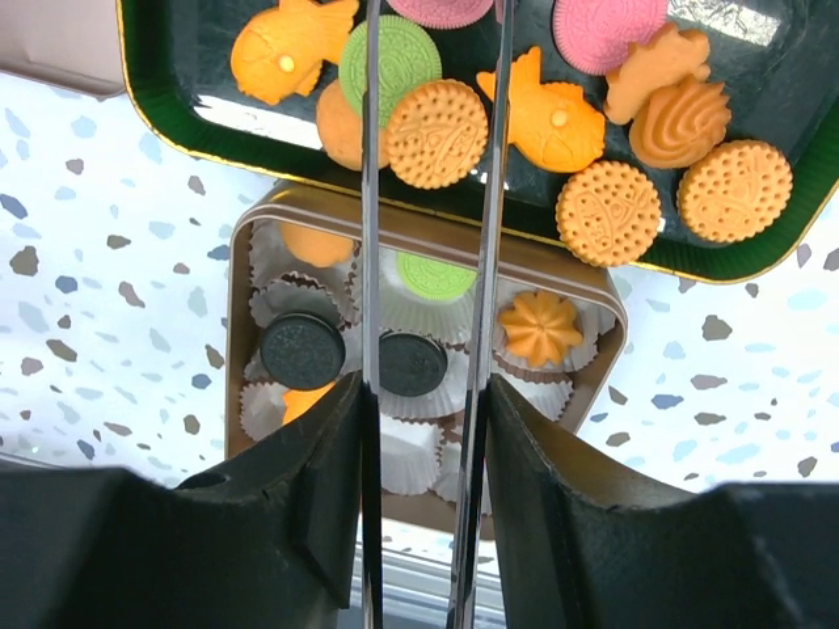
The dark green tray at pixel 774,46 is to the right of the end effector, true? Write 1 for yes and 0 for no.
1
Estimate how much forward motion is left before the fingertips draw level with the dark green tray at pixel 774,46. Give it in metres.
0.143 m
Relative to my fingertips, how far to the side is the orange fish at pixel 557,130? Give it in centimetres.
right 5.6 cm
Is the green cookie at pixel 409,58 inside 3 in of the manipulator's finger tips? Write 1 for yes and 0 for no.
0
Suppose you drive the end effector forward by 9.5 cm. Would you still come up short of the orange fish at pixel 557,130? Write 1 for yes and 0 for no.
1
